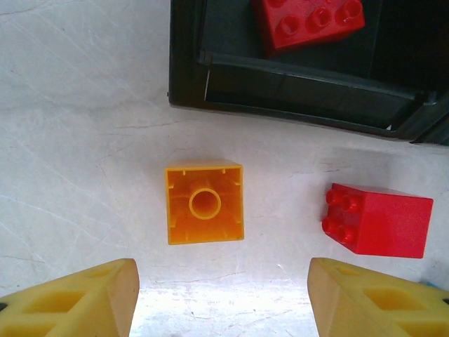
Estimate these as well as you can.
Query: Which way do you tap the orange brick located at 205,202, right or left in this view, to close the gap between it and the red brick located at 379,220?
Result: right
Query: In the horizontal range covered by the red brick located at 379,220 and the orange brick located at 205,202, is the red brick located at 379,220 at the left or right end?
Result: right
